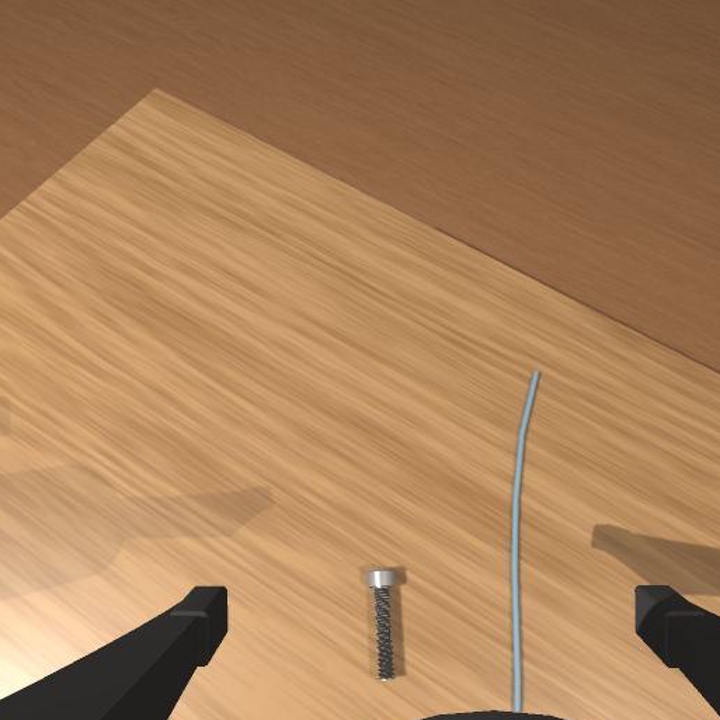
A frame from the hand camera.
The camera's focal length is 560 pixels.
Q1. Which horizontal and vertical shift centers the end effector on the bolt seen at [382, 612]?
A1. Left by 0.015 meters; down by 0.101 meters.

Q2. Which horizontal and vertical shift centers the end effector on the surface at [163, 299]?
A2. Left by 0.208 meters; up by 0.125 meters.

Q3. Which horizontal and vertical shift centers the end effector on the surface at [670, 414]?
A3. Right by 0.222 meters; up by 0.026 meters.

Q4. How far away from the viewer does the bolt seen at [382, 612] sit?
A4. About 0.382 meters.

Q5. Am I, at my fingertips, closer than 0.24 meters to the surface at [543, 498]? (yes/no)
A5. No.

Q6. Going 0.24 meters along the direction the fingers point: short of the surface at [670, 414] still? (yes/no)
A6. Yes.

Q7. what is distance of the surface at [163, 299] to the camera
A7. About 0.495 meters.

